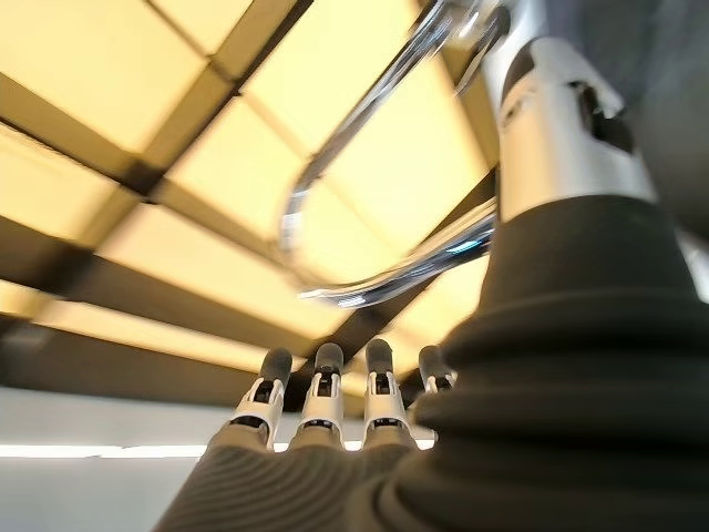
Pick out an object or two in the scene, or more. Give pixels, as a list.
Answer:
- tap (430, 266)

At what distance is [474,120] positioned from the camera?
575 millimetres

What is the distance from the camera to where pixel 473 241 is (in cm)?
28.1

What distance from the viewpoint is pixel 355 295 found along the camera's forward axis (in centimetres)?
31.7
